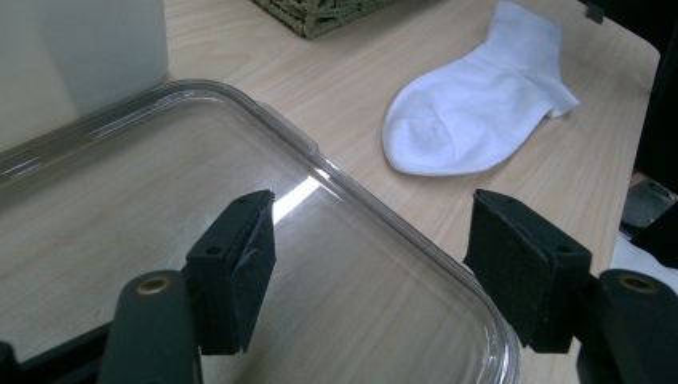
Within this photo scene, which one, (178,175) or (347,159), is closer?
(178,175)

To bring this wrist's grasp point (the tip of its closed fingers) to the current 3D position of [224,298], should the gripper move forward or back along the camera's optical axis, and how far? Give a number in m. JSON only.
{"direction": "back", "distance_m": 0.047}

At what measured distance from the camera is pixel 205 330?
6.8 cm

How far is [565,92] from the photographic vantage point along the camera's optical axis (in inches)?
10.28

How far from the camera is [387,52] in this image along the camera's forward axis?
25.3 centimetres

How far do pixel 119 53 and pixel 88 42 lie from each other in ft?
0.047

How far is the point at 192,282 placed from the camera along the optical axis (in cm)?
6.6

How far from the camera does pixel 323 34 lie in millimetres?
242

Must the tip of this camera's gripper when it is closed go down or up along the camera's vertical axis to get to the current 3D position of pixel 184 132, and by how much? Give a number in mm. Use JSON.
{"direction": "up", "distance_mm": 36}

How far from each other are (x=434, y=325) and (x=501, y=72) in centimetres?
21.8

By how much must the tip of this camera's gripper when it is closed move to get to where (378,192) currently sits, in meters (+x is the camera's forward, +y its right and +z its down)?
(0.065, 0.010, -0.007)

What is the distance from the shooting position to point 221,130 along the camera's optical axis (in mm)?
172

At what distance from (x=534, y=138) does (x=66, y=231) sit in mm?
270

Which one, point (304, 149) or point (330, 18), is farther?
point (330, 18)

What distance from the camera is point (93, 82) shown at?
0.143 metres

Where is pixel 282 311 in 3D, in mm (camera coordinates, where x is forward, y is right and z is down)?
(133, -22, 46)

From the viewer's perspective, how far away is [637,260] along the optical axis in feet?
0.982

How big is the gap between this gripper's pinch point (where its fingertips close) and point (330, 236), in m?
0.046

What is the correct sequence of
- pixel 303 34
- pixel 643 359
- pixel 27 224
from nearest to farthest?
pixel 643 359 < pixel 27 224 < pixel 303 34

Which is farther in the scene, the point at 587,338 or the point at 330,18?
the point at 330,18

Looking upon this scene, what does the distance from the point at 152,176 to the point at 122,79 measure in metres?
0.047

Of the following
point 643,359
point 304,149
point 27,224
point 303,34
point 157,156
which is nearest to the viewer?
point 643,359

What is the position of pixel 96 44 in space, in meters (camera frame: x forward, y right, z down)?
(0.134, -0.094, -0.058)

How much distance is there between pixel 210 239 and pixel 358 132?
0.140m

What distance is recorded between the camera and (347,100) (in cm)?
21.2

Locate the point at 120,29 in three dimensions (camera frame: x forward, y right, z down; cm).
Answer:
(13.7, -8.7, -6.5)

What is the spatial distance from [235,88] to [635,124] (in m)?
0.325
